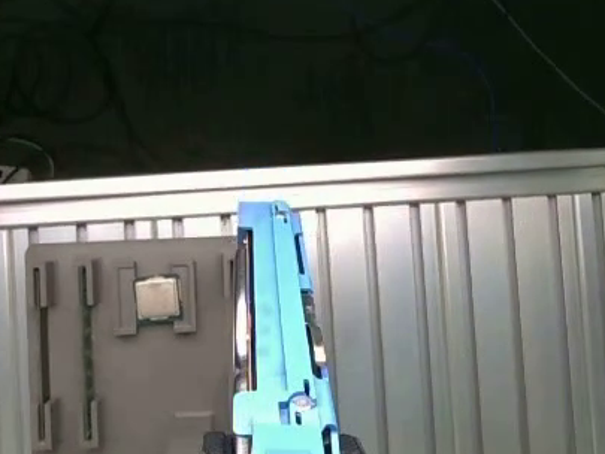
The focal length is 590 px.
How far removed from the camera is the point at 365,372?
19.71 inches

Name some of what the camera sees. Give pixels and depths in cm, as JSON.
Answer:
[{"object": "thin green memory stick", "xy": [88, 356], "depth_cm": 45.9}, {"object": "CPU chip", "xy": [157, 294], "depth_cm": 46.2}, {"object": "disk", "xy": [274, 339], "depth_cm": 17.3}, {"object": "grey fixture tray", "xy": [142, 371], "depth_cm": 47.1}]

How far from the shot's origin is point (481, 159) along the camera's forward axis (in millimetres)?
518

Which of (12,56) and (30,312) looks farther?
(12,56)

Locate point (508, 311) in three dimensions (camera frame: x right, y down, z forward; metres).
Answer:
(0.174, 0.072, 0.518)

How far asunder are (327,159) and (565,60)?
60.3 cm

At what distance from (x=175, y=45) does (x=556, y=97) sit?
0.885 meters

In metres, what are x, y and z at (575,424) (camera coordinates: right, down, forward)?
(0.231, 0.168, 0.522)

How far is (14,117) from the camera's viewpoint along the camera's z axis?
4.189ft

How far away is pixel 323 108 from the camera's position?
134.9cm

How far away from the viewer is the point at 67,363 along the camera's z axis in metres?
0.461

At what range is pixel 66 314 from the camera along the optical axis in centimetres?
46.2

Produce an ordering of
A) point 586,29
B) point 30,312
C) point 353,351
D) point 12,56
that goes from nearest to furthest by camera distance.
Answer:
point 30,312, point 353,351, point 12,56, point 586,29

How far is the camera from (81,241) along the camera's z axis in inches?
18.82

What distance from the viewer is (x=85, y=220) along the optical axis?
47.6cm

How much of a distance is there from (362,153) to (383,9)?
334 mm

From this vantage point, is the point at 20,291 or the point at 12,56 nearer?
the point at 20,291

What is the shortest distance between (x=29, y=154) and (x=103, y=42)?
0.305 metres
